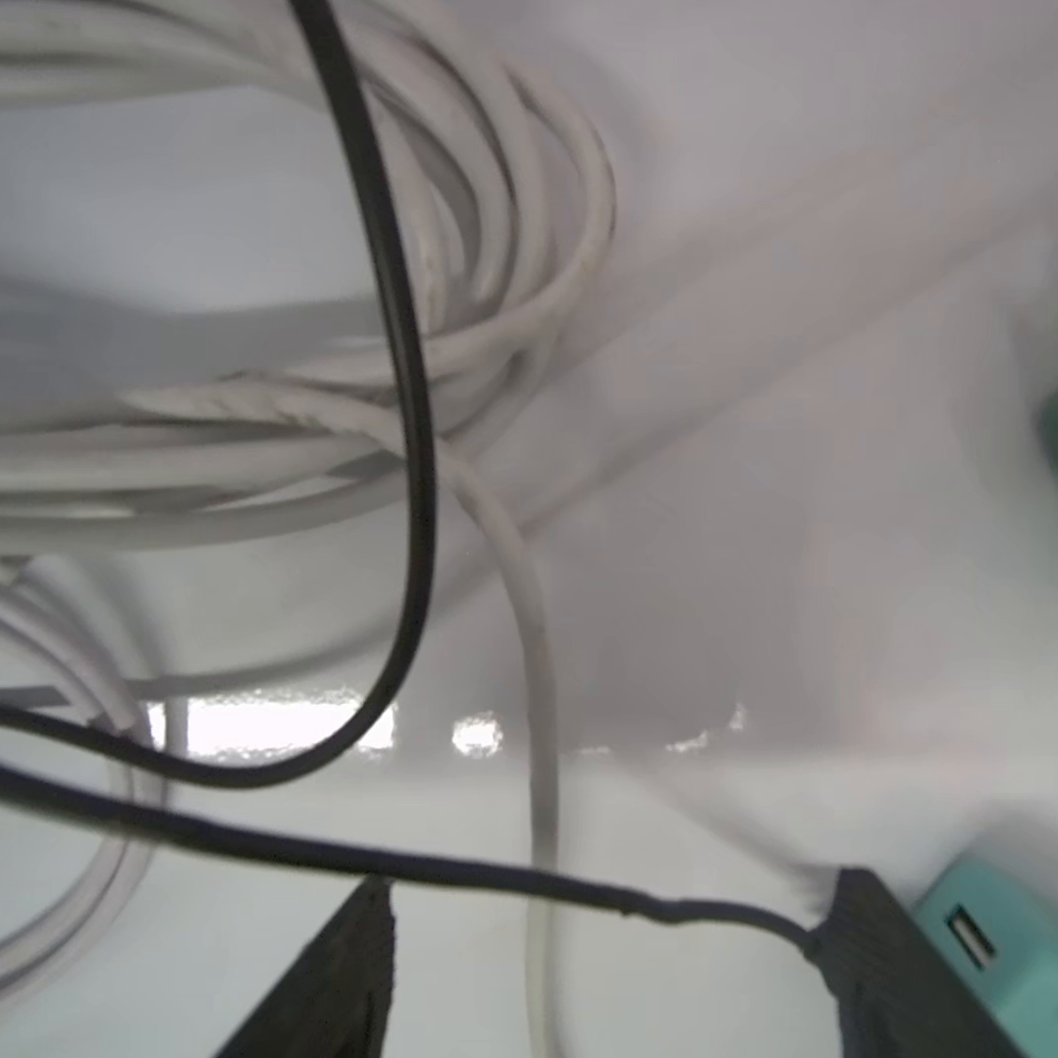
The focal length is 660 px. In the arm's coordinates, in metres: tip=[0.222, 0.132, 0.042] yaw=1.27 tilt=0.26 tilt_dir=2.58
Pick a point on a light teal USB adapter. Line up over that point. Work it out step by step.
Light teal USB adapter: at (1037, 994)
Where the gripper would land: (585, 796)
Offset right in the image ≈ 0.080 m
Offset up in the image ≈ -0.026 m
Image right, in the arm's axes = (cos(yaw), sin(yaw)) = (cos(1.27), sin(1.27)) = (0.296, 0.955)
Image up, in the arm's axes = (-sin(yaw), cos(yaw)) = (-0.955, 0.296)
Move = offset right × image right + offset up × image up = 0.080 × (0.296, 0.955) + (-0.026) × (-0.955, 0.296) = (0.049, 0.069) m
New position = tip + move = (0.222, 0.132) + (0.049, 0.069) = (0.271, 0.201) m
Length of the move = √(0.049² + 0.069²) = 0.085 m
Lined up already (within 0.02 m)? 0.085 ≥ 0.02, so no
